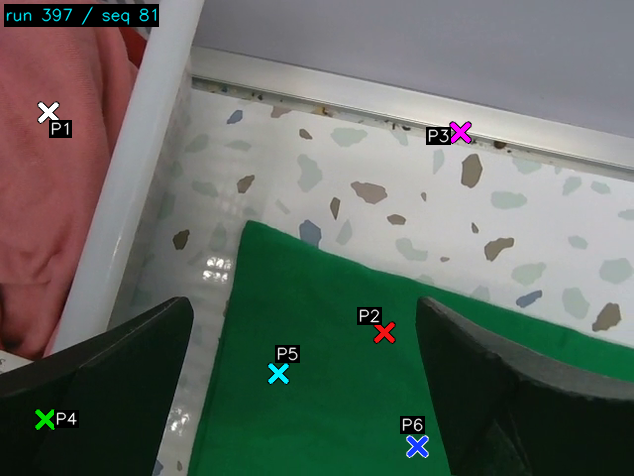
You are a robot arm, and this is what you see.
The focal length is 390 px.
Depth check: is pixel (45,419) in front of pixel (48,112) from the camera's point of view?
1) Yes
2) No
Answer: 1
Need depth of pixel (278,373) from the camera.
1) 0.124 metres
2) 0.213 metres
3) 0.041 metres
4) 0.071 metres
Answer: 2
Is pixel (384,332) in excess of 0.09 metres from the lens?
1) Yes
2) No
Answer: 1
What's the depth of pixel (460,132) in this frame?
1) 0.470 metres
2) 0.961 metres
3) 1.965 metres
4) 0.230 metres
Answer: 4
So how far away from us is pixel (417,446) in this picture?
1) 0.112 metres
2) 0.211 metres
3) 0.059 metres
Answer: 2
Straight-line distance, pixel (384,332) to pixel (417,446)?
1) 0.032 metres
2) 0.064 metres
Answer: 2
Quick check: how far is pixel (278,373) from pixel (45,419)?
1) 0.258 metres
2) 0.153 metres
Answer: 2
